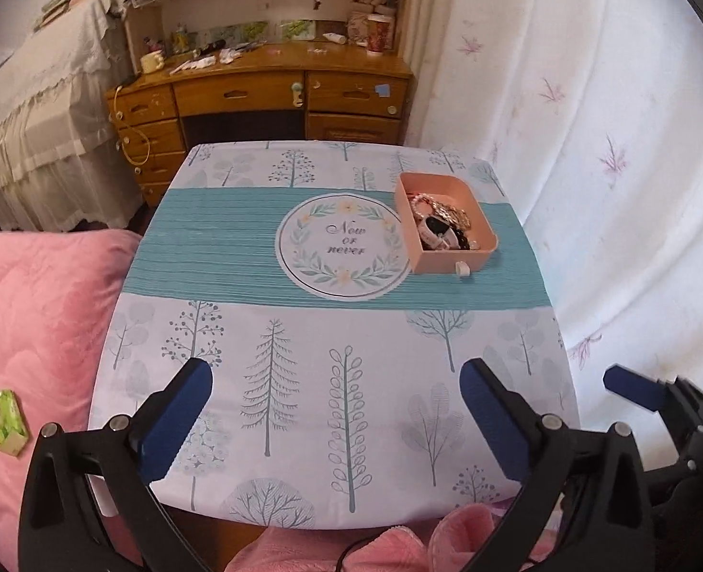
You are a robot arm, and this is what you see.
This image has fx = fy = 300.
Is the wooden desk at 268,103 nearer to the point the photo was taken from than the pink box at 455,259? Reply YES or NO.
NO
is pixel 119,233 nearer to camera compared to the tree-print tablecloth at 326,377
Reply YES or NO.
NO
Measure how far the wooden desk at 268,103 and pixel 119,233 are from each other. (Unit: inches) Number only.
26.5
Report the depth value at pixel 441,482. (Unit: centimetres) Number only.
26.2
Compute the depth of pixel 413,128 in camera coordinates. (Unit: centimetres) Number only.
84.7
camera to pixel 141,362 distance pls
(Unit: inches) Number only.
11.4
